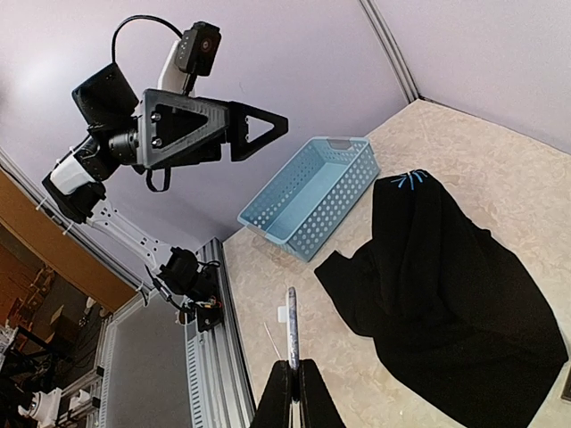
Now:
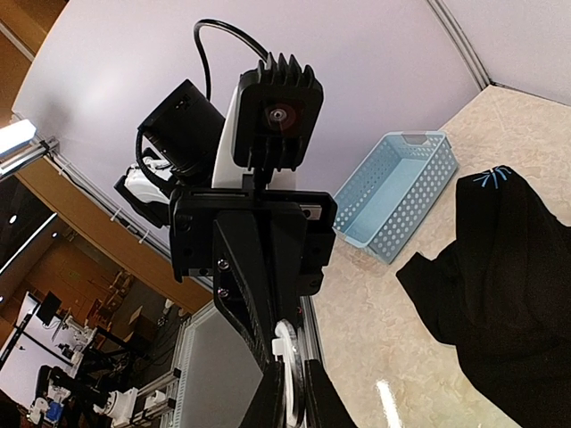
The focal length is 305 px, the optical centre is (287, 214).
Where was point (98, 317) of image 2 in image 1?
[19, 317]
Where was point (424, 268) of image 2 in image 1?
[341, 266]
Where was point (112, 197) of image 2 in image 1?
[39, 186]
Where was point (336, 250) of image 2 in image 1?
[257, 248]
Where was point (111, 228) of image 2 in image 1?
[36, 219]
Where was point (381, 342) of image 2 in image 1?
[300, 336]
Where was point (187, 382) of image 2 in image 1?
[111, 380]
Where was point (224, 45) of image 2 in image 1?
[164, 39]
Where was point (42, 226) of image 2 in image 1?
out of view
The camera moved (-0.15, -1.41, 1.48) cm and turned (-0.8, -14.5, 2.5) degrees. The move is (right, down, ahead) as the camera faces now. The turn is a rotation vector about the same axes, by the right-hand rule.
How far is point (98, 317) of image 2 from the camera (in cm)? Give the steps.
In image 1: (19, 317)
Lens distortion: too large to triangulate
Depth by eye ≈ 417.3 cm
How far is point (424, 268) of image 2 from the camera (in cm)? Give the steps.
In image 1: (341, 266)
Lens distortion: too large to triangulate
Depth by eye ≈ 47.6 cm
